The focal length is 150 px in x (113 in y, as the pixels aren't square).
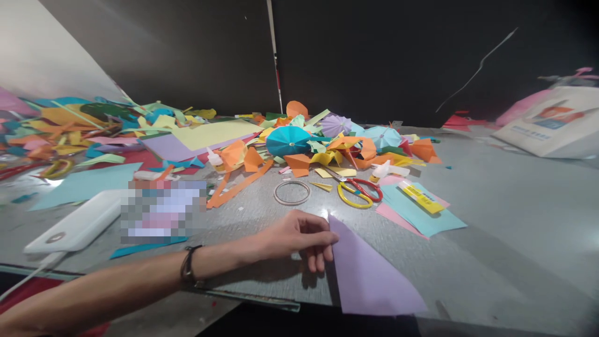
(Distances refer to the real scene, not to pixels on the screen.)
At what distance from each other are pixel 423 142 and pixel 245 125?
2.352ft

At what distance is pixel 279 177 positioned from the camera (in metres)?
0.41

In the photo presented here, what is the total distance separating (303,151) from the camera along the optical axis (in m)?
0.48

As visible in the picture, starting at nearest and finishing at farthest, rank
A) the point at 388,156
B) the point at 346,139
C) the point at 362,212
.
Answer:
the point at 362,212 < the point at 346,139 < the point at 388,156

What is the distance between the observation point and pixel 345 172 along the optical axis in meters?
0.43

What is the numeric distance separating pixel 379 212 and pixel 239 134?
60.1 cm

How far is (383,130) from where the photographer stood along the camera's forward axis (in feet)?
1.73

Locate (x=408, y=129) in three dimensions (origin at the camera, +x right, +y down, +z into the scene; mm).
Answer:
(507, -248, 754)

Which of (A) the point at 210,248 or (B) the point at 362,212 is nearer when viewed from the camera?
(A) the point at 210,248

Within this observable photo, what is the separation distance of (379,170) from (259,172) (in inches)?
12.39

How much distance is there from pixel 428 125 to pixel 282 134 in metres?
1.92

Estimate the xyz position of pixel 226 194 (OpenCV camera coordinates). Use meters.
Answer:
(-0.190, 0.087, 0.361)

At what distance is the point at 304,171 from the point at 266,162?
0.380 feet

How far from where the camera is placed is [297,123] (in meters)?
0.51

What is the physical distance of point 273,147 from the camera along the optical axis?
0.43m

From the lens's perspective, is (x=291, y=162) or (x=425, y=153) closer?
(x=291, y=162)

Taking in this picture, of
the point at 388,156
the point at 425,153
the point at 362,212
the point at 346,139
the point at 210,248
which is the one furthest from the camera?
the point at 425,153

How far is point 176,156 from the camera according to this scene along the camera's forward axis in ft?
1.61

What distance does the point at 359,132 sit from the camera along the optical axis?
0.59 metres

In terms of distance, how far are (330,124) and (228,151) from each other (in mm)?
354

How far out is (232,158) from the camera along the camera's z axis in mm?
374

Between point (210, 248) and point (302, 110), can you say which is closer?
point (210, 248)

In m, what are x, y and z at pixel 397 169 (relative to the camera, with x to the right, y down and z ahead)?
(0.262, 0.010, 0.437)
